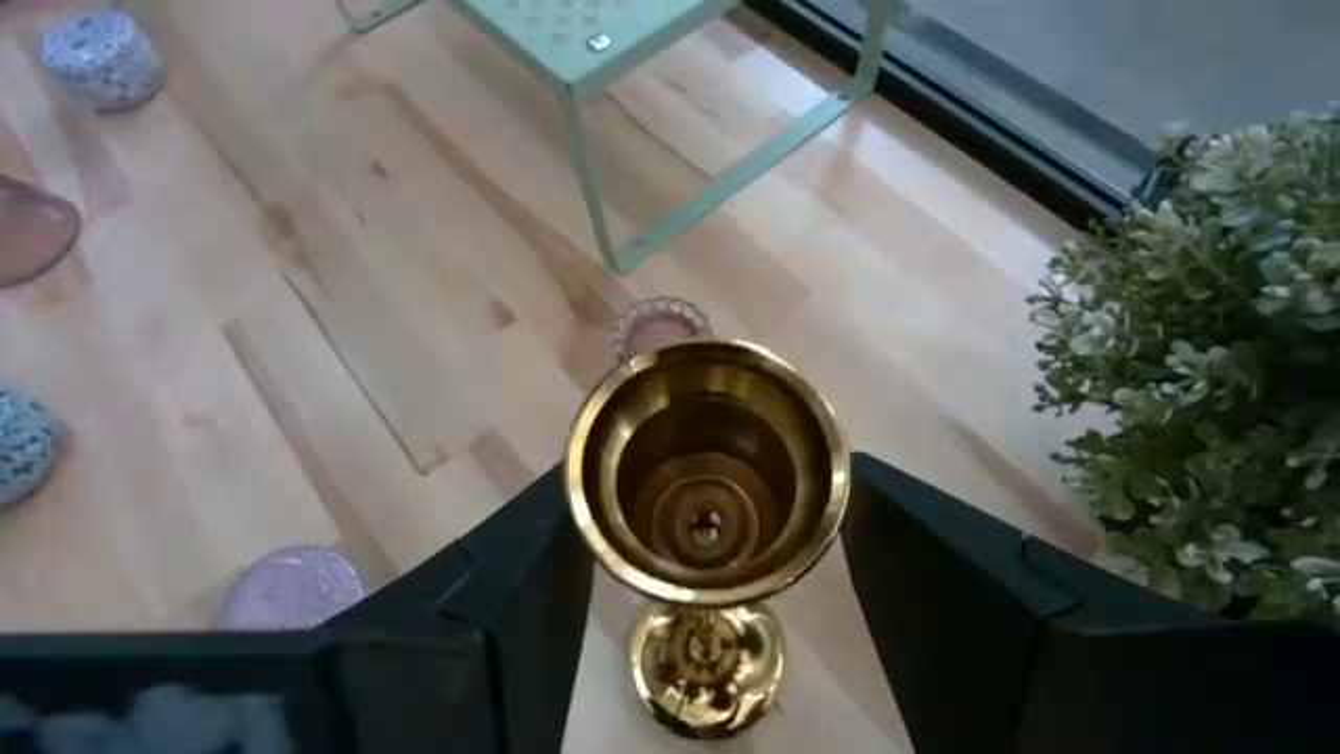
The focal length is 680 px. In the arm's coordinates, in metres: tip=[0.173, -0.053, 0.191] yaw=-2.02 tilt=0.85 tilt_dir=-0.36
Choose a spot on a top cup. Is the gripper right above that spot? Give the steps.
Top cup: pixel (704, 480)
Where the gripper would land: (734, 492)
Gap right in the image ≈ -0.005 m
Gap up in the image ≈ 0.001 m
Image right, in the arm's axes = (cos(yaw), sin(yaw)) = (cos(-2.02), sin(-2.02)) = (-0.434, -0.901)
Image up, in the arm's axes = (-sin(yaw), cos(yaw)) = (0.901, -0.434)
Move = gap right × image right + gap up × image up = -0.005 × (-0.434, -0.901) + 0.001 × (0.901, -0.434) = (0.003, 0.004) m
New position = tip + move = (0.173, -0.053) + (0.003, 0.004) = (0.176, -0.049) m
Distance to move = √(0.003² + 0.004²) = 0.005 m
Lined up (within 0.02 m)? 0.005 < 0.02, so yes
